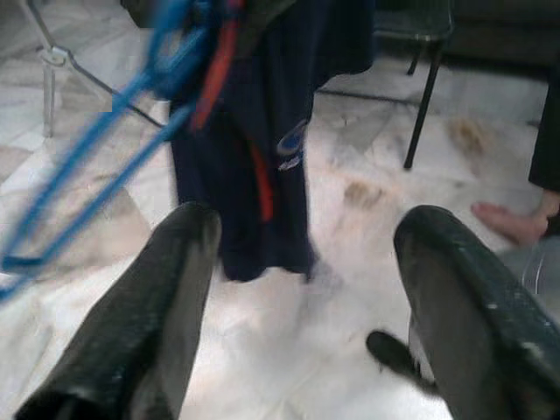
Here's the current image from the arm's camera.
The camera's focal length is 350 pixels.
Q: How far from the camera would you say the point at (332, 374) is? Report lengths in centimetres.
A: 73.7 cm.
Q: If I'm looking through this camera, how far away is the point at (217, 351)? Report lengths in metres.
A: 0.775 m.
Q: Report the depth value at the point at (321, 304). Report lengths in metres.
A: 0.815 m.
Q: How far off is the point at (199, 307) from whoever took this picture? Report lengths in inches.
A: 3.0 in.
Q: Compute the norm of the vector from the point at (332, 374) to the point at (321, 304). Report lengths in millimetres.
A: 148 mm.
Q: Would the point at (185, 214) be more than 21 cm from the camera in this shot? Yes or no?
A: No.
